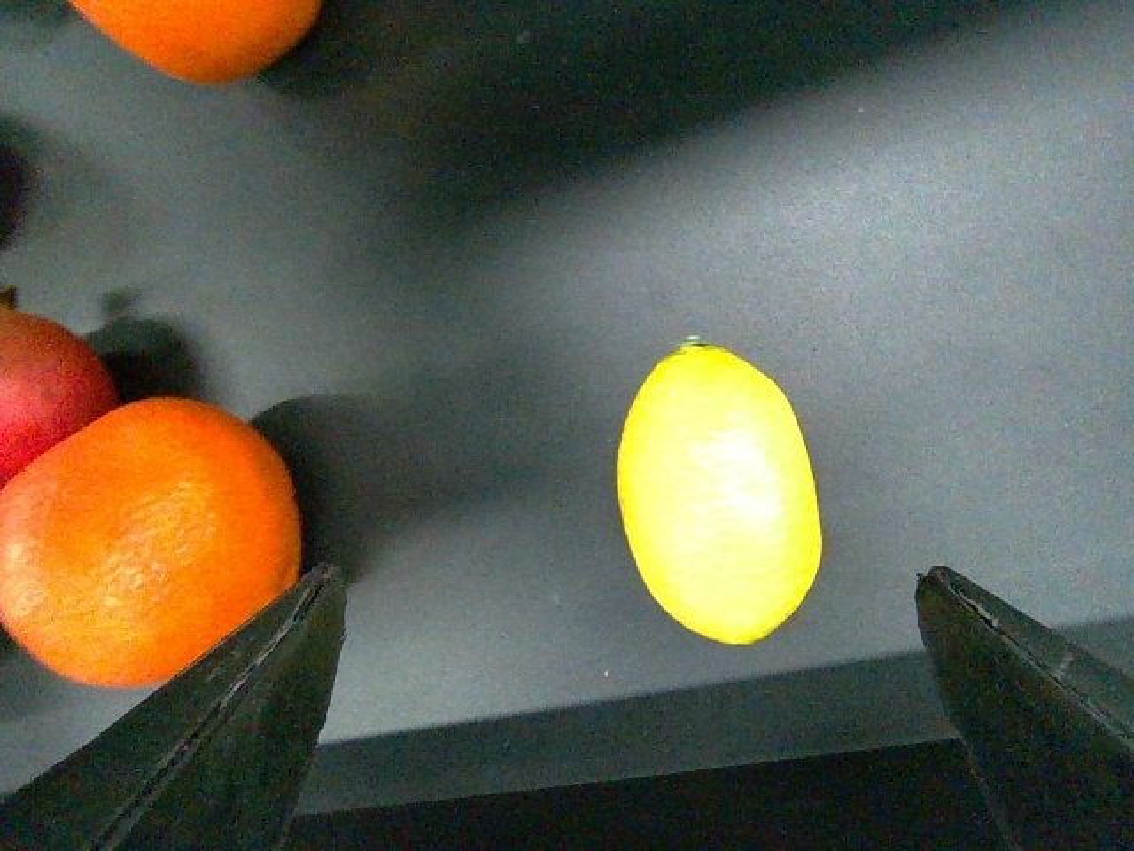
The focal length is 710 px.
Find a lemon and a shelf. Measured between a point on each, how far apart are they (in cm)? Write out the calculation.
Lemon: pixel (722, 491), depth ≈ 17.7 cm
Shelf: pixel (993, 213), depth ≈ 20.1 cm
Offset across the image ≈ 11.4 cm
Depth offset = 20.1 − 17.7 = 2.4 cm
Distance = √(offset across the image² + depth offset²) = √(11.4² + 2.4²) = 11.6 cm
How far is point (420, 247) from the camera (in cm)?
25.1
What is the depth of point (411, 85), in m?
0.251
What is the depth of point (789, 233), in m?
0.216
